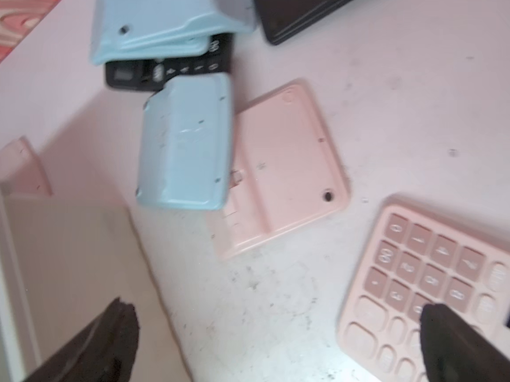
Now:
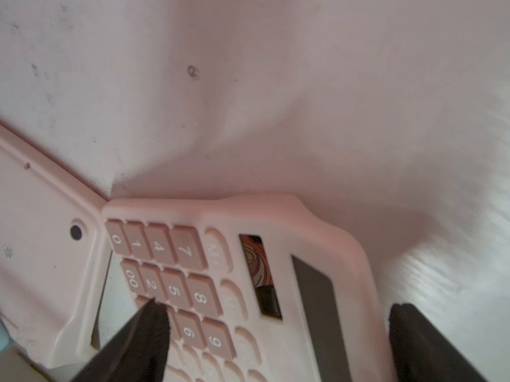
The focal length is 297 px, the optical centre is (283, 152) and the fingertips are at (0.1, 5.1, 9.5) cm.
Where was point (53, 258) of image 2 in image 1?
[293, 194]
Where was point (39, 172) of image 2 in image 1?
[326, 148]
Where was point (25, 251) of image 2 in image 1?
[275, 174]
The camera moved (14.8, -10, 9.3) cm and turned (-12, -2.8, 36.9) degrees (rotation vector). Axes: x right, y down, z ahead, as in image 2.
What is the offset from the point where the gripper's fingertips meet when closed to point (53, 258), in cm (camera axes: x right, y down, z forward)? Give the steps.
In image 1: (293, 194)
Lens distortion: small
With the camera's turn undone = (293, 194) rotated by (12, 2.8, -36.9) degrees = (310, 117)
Shift in x = 310 - 53 = 257 px
Pixels from centre = 310 - 283 = 27 px
Depth = (focal length · move right - pixels from centre · move ahead) / shift = (297 · 14.8 - 27 · 9.3) / 257 = (4395.6 - 251.1) / 257 = 4144.5 / 257 = 16.1 cm
Right of the camera ≈ -12.5 cm
Down from the camera ≈ 5.4 cm
From the fingertips = (right, down, depth) - fingertips = (-12.5, 5.4, 16.1) - (0.1, 5.1, 9.5) = (-12.6, 0.3, 6.6) cm
Would the fingertips close on that exact spot? no
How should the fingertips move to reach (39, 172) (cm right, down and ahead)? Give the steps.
In image 1: (326, 148)
Lens distortion: small
With the camera's turn undone = (326, 148) rotated by (12, 2.8, -36.9) degrees = (310, 58)
Shift in x = 310 - 39 = 271 px
Pixels from centre = 310 - 283 = 27 px
Depth = (focal length · move right - pixels from centre · move ahead) / shift = (297 · 14.8 - 27 · 9.3) / 271 = (4395.6 - 251.1) / 271 = 4144.5 / 271 = 15.3 cm
Right of the camera = (x - centre x) · depth / focal length = (39 - 283) · 15.3 / 297 = -12.6 cm
Down from the camera = (y - centre y) · depth / focal length = (172 - 152) · 15.3 / 297 = 1.0 cm
From the fingertips = (right, down, depth) - fingertips = (-12.6, 1.0, 15.3) - (0.1, 5.1, 9.5) = (-12.7, -4.1, 5.8) cm
Would the fingertips close on that exact spot? no
